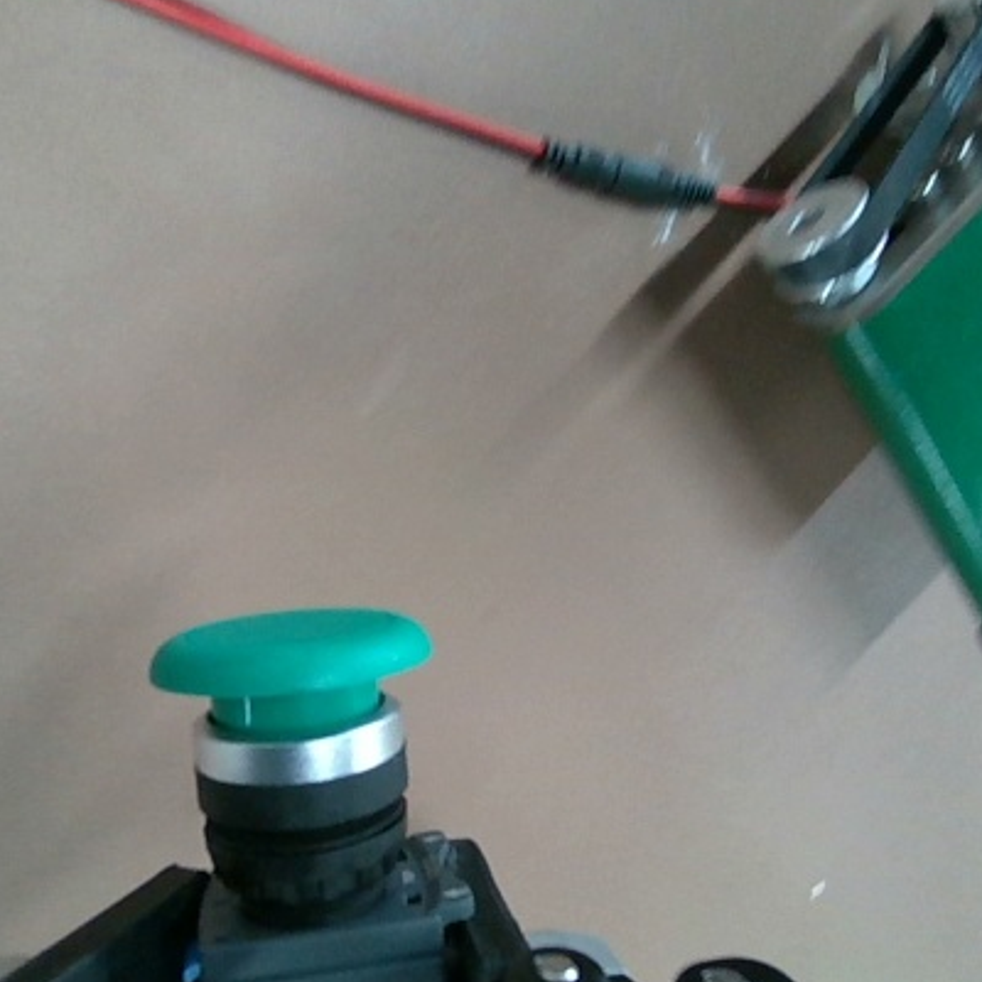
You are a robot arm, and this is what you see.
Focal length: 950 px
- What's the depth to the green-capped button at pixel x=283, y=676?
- 4.7 in
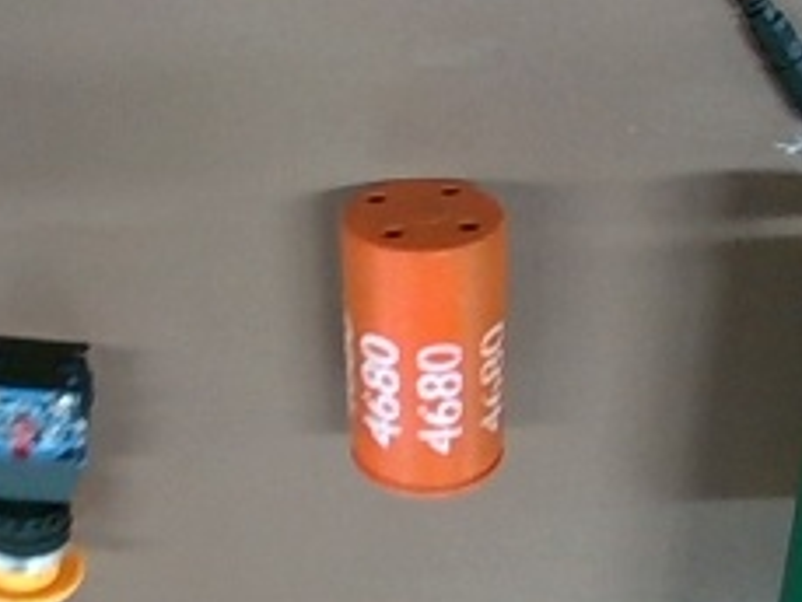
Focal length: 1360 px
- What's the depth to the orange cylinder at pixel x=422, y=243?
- 14.0 in
